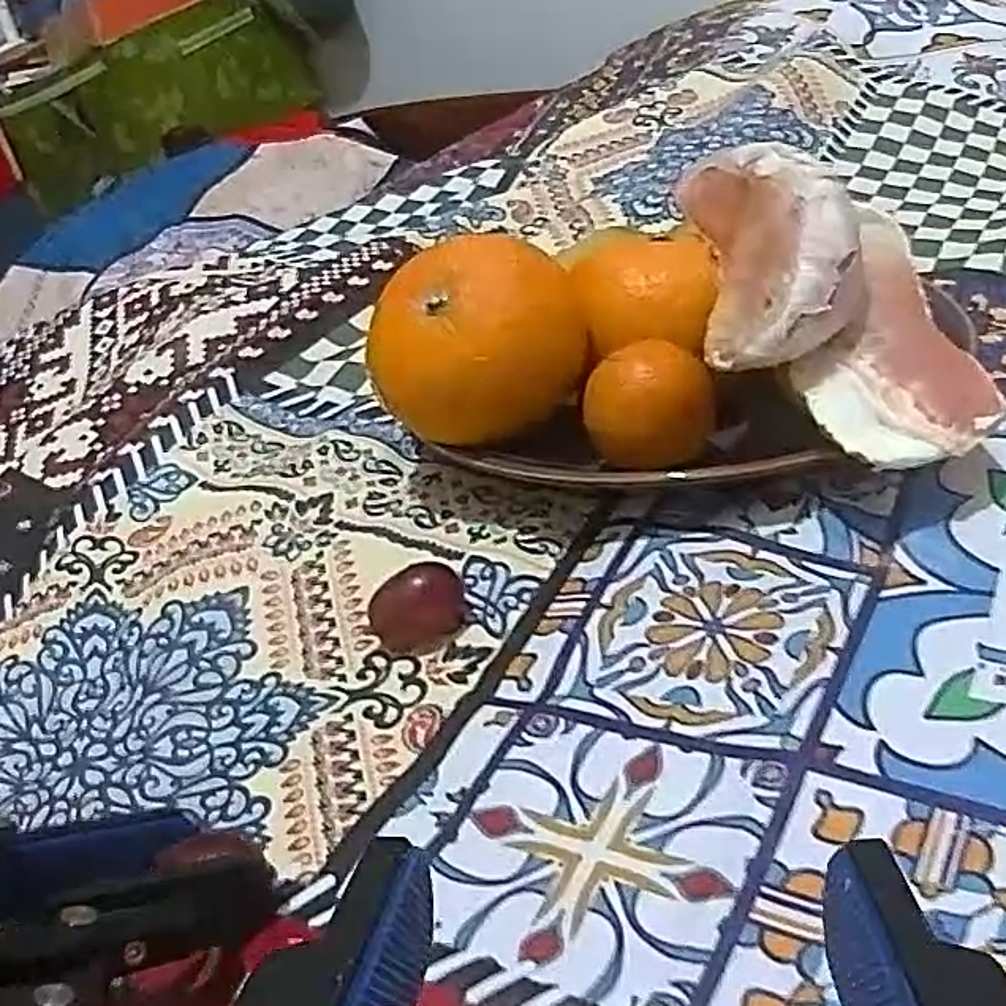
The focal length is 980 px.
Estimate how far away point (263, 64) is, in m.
1.427
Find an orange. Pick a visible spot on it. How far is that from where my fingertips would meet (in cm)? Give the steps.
Where the fingertips would meet: at (626, 901), depth ≈ 12.9 cm
Orange: at (476, 334), depth ≈ 24.9 cm
Forward = object depth − fingertip depth = 24.9 − 12.9 = 12.0 cm
Right of the fingertips ≈ -3.8 cm
Down from the fingertips ≈ -11.5 cm
Straight-line distance = √(forward² + right² + down²) = √(12.0² + (-3.8)² + (-11.5)²) = 17.0 cm
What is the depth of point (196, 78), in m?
1.317
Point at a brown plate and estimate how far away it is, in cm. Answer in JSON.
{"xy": [767, 434], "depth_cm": 27.4}
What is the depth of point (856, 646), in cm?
22.6
